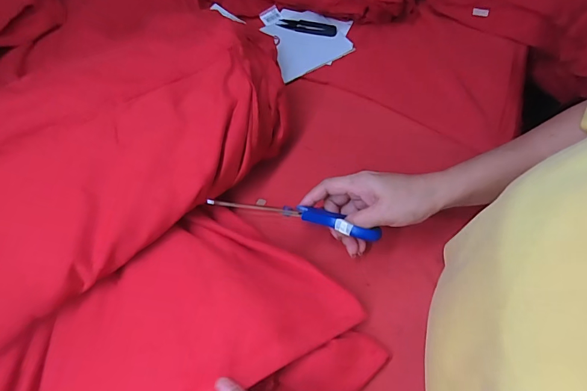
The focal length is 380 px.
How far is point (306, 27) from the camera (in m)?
0.591
